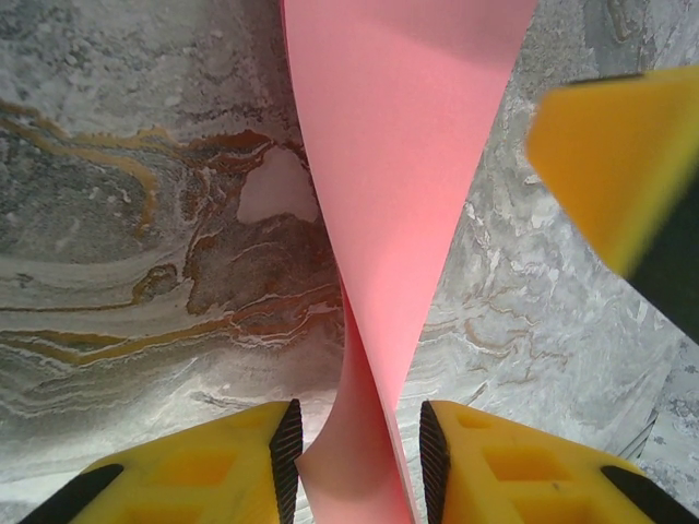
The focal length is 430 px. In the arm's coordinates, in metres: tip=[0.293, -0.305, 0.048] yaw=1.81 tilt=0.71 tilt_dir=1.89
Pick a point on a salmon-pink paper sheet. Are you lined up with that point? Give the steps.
Salmon-pink paper sheet: at (399, 81)
Going straight down, the gripper lands at: (279, 354)
Offset right in the picture: about 0.039 m
Offset up in the picture: about 0.069 m
Picture right, in the arm's axes = (cos(yaw), sin(yaw)) = (cos(1.81), sin(1.81)) = (-0.237, 0.972)
Picture up, in the arm's axes = (-sin(yaw), cos(yaw)) = (-0.972, -0.237)
Move = offset right * picture right + offset up * picture up = 0.039 * (-0.237, 0.972) + 0.069 * (-0.972, -0.237) = (-0.076, 0.022) m
New position = tip + move = (0.293, -0.305) + (-0.076, 0.022) = (0.217, -0.283) m
Length of the move = sqrt((-0.076)^2 + 0.022^2) = 0.079 m
Lined up (within 0.02 m)? 0.079 >= 0.02, so no
